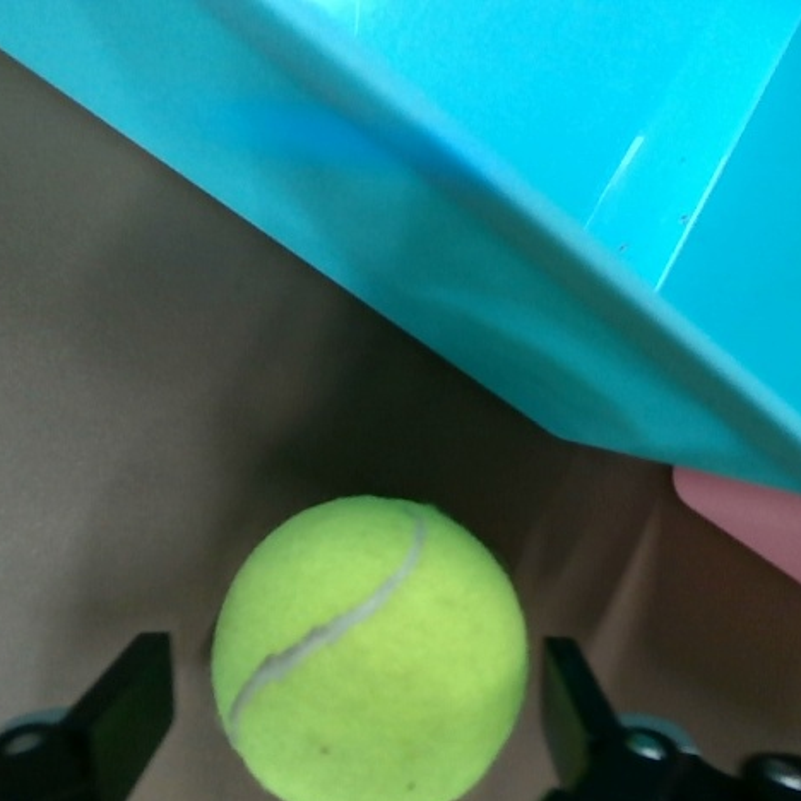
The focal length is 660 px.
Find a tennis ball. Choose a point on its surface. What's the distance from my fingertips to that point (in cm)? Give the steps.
Where the fingertips would meet: at (362, 654), depth ≈ 16.4 cm
Tennis ball: at (370, 651), depth ≈ 11.9 cm
Ahead = object depth − fingertip depth = 11.9 − 16.4 = -4.5 cm
Right of the fingertips ≈ 0.4 cm
Down from the fingertips ≈ -1.7 cm
Total distance = √(ahead² + right² + down²) = √((-4.5)² + 0.4² + (-1.7)²) = 4.8 cm
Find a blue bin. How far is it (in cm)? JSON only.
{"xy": [659, 214], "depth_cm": 21.7}
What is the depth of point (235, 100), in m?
0.099
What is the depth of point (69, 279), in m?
0.158
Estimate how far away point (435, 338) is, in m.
0.168
